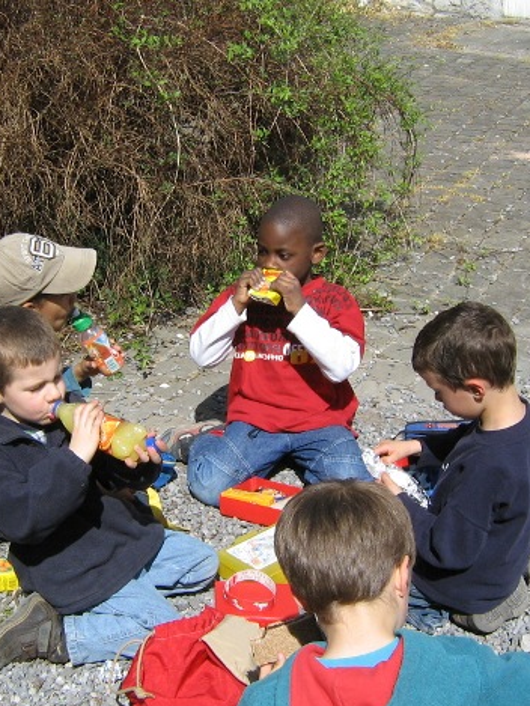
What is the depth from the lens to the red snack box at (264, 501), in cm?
430.5
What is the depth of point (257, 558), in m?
3.86
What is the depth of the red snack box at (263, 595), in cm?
355.7
